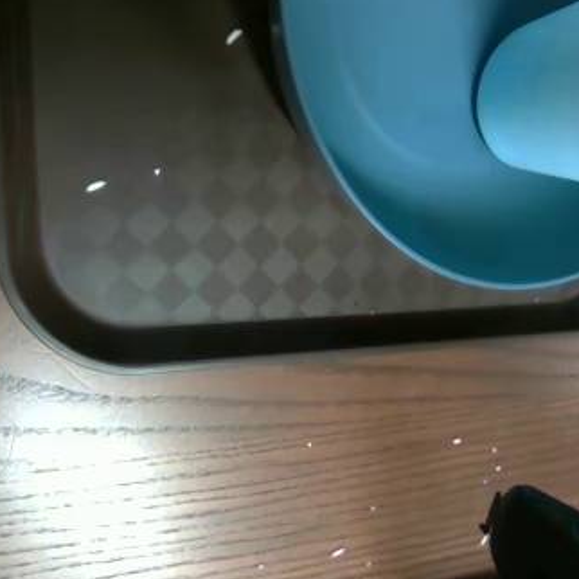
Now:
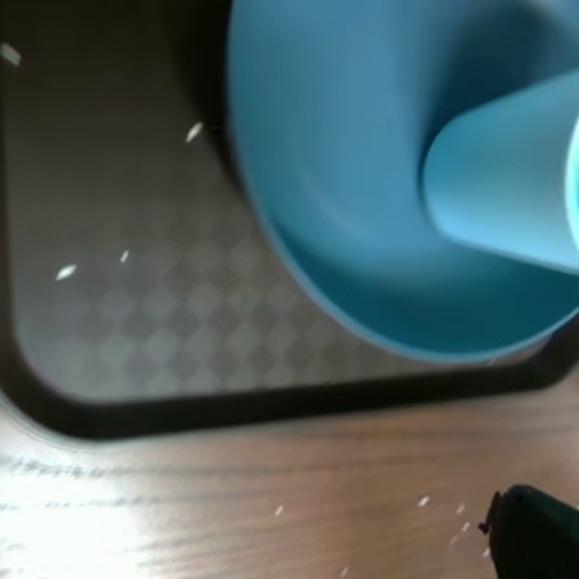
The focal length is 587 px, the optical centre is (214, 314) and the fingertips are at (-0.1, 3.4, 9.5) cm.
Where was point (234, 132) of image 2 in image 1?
[282, 38]
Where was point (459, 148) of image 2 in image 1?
[520, 61]
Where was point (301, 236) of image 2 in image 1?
[347, 154]
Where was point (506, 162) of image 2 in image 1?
out of view
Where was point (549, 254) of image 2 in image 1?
out of view
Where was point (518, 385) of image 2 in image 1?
[563, 325]
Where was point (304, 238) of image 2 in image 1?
[351, 156]
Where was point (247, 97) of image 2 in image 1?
[294, 0]
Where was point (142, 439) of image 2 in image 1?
[171, 366]
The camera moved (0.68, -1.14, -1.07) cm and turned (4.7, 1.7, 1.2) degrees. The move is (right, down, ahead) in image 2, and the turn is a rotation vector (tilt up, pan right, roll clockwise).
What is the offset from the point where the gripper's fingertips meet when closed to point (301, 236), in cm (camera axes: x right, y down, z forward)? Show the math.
Same point in image 1: (347, 154)
Lens distortion: small
Without the rotation = (347, 154) rotated by (-4.7, -1.7, -1.2) degrees = (324, 203)
Parallax in y = 203 - 236 = -33 px
Pixels from centre = 203 - 314 = -111 px
Depth = (focal length * move down - pixels from centre * move ahead) / parallax = (587 * (-1.14) - (-111) * (-1.07)) / (-33) = (-669.18 - 118.77) / (-33) = -787.95 / (-33) = 23.9 cm
Right of the camera = (x - centre x) * depth / focal length = (301 - 214) * 23.9 / 587 = 3.5 cm
Down from the camera = (y - centre y) * depth / focal length = (236 - 314) * 23.9 / 587 = -3.2 cm
From the fingertips = (right, down, depth) - fingertips = (3.5, -3.2, 23.9) - (-0.1, 3.4, 9.5) = (3.6, -6.6, 14.4) cm
Between the fingers? no
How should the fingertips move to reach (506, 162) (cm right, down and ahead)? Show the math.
Same point in image 1: out of view, so can't triangulate
Depth by eye: about 20.3 cm
Right of the camera = (x - centre x) * depth / focal length = (506 - 214) * 20.3 / 587 = 10.1 cm
Down from the camera = (y - centre y) * depth / focal length = (162 - 314) * 20.3 / 587 = -5.3 cm
From the fingertips = (right, down, depth) - fingertips = (10.1, -5.3, 20.3) - (-0.1, 3.4, 9.5) = (10.2, -8.7, 10.8) cm
Between the fingers? no
